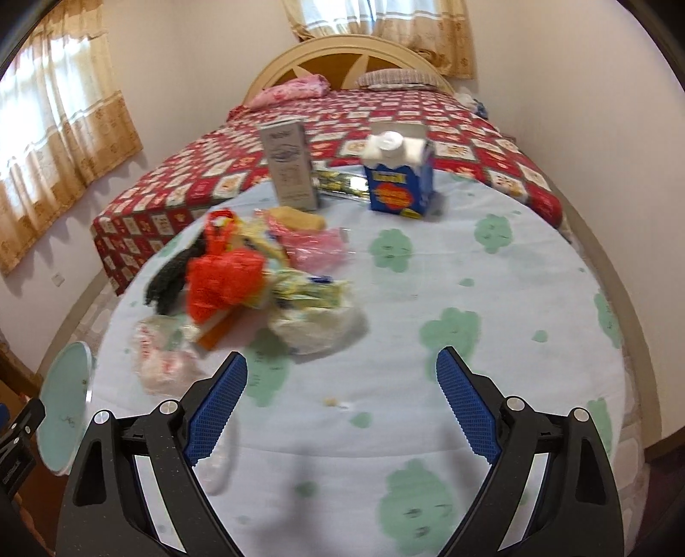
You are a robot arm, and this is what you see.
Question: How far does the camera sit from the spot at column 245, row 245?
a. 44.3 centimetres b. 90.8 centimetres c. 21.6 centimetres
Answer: c

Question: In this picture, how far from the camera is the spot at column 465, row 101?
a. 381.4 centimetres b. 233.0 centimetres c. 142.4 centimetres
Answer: c

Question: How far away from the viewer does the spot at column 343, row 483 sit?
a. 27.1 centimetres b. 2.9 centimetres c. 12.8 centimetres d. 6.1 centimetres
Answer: c

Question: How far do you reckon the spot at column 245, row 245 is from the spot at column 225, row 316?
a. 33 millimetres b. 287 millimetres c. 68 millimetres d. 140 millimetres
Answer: c

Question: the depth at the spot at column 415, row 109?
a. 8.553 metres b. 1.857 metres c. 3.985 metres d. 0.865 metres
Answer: d

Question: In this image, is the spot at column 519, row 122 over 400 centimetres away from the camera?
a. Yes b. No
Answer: b

